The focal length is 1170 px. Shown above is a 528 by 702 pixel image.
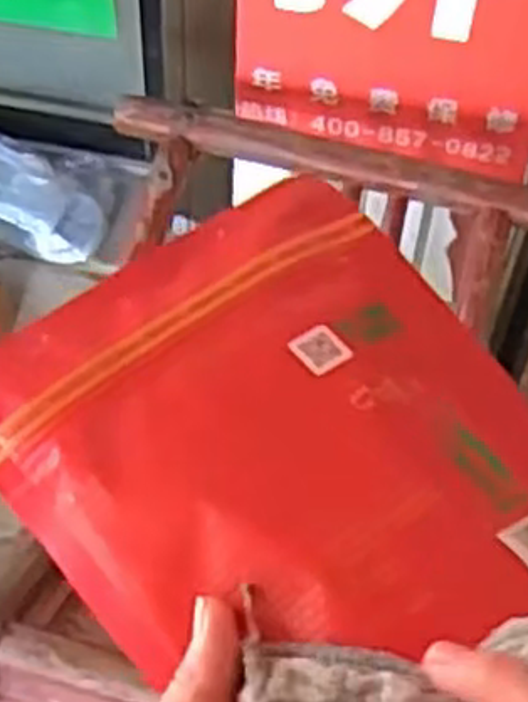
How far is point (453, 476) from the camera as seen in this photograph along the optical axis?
38.3 centimetres

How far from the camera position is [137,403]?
0.398 m

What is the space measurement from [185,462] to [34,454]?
53mm

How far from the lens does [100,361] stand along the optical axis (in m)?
0.411

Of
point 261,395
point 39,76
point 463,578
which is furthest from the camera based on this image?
point 39,76

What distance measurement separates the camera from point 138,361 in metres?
0.407

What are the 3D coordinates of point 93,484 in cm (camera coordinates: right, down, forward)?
(-5.7, 4.5, 38.7)

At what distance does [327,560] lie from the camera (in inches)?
14.28

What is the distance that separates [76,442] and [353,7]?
763 mm

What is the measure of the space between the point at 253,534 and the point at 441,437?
0.239 ft

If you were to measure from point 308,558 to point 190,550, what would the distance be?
38 millimetres

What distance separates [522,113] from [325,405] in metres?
0.795

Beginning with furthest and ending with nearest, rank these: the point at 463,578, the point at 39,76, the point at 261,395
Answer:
the point at 39,76 > the point at 261,395 > the point at 463,578

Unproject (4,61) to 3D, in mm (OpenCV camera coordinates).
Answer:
(-355, -396, 1623)

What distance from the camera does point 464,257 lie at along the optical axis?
104.1cm

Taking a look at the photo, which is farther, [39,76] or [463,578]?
[39,76]

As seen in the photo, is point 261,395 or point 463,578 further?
point 261,395

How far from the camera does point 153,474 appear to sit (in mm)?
385

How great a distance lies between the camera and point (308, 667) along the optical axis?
0.345 metres

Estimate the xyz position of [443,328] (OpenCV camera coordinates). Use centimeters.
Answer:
(6.6, -0.8, 42.9)

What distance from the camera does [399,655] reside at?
1.123ft

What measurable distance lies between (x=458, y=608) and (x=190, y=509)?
0.298 ft
